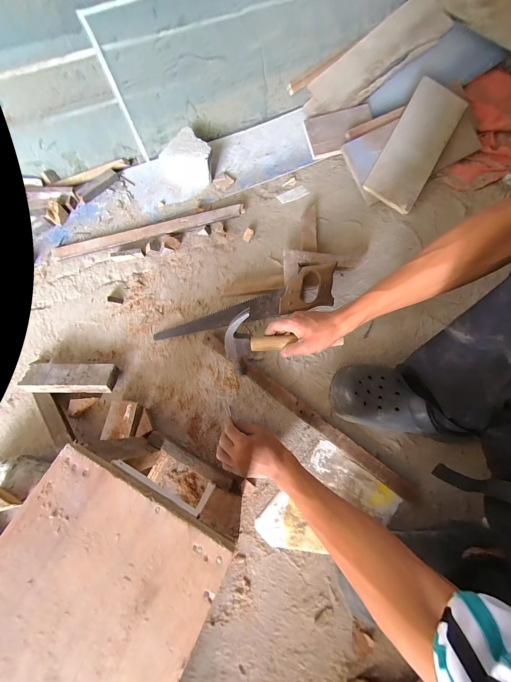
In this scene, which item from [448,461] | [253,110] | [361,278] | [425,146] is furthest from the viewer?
[253,110]

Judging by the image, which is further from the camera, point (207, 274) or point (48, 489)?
point (207, 274)

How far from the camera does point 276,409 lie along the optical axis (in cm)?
49.7

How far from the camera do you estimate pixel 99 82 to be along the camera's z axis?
1.991ft

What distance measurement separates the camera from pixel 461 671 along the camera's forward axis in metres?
0.16

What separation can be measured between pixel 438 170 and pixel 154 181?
0.82 metres

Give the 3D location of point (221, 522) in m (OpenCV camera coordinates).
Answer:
(-0.041, 0.217, 0.287)

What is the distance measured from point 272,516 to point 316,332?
1.108 feet

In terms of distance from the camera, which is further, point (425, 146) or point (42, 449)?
point (425, 146)

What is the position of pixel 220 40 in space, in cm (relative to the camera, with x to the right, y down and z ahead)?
(-9.3, -80.4, 64.3)

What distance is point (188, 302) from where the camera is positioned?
1.897 feet

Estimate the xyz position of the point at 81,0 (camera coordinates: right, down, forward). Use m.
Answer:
(-0.388, -0.758, 0.535)

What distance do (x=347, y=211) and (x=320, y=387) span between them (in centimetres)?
49.9

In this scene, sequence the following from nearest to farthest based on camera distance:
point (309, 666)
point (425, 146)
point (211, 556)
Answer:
point (211, 556) < point (309, 666) < point (425, 146)

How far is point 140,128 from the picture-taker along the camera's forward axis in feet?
2.21

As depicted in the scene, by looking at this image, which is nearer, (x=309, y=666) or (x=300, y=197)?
(x=309, y=666)

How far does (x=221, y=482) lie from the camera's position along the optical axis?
0.42 m

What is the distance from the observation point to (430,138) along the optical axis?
2.180ft

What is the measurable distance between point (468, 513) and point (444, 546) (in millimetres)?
133

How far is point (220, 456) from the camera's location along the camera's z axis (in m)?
0.42

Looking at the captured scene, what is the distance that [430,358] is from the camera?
1.074 ft

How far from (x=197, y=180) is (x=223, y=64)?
32.4 cm

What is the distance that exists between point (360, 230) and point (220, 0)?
682 mm
